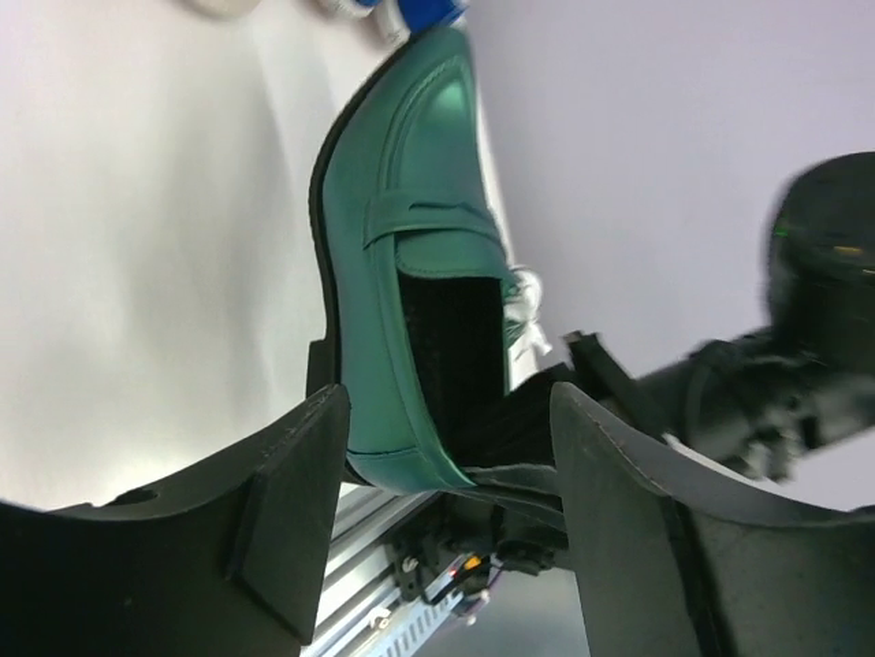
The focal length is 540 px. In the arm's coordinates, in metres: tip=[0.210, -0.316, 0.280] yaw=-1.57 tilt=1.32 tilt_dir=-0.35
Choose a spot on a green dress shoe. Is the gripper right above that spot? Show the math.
Green dress shoe: at (417, 277)
Going straight down, the gripper lands at: (83, 437)
Error right in the picture ~ 0.077 m
Error up in the picture ~ 0.078 m
Picture right, in the arm's axes = (cos(yaw), sin(yaw)) = (cos(-1.57), sin(-1.57)) = (0.001, -1.000)
Picture up, in the arm's axes = (-sin(yaw), cos(yaw)) = (1.000, 0.001)
Move = error right * picture right + error up * picture up = 0.077 * (0.001, -1.000) + 0.078 * (1.000, 0.001) = (0.078, -0.077) m
Goal = tip + move = (0.210, -0.316) + (0.078, -0.077) = (0.288, -0.393) m
Length of the move = sqrt(0.078**2 + (-0.077)**2) = 0.110 m
Lined up (within 0.02 m)? 0.110 >= 0.02, so no
